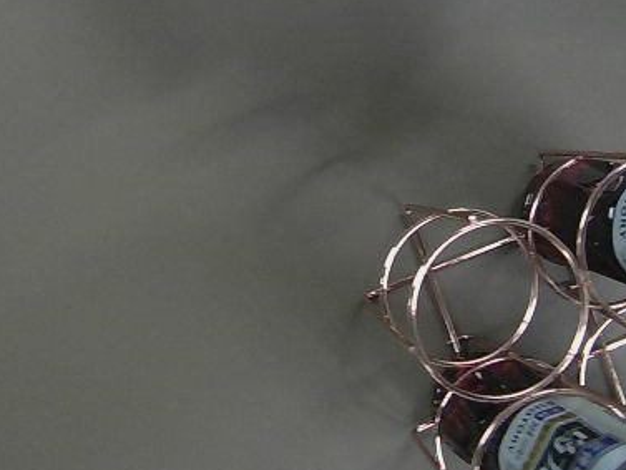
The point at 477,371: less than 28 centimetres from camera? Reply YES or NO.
NO.

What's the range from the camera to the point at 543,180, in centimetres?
48.5

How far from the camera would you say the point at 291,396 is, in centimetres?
48.2

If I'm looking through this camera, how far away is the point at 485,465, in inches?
17.6

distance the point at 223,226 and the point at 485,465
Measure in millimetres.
202

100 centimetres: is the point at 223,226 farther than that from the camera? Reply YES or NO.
NO.

